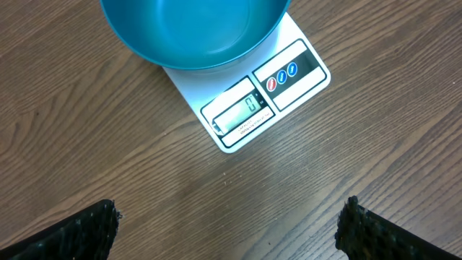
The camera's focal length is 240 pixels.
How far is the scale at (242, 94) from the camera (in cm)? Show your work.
Actual span ≈ 15.1 cm
Edge pixels: (195, 113), (304, 36)
Span in the image = √((304 - 195)² + (113 - 36)²) = 133 px
Distance from the camera = focal length × actual span / span in the image = 240 × 15.1 / 133 = 27.2 cm
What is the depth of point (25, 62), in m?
0.31
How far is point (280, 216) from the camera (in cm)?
27.5
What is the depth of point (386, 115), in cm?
27.3
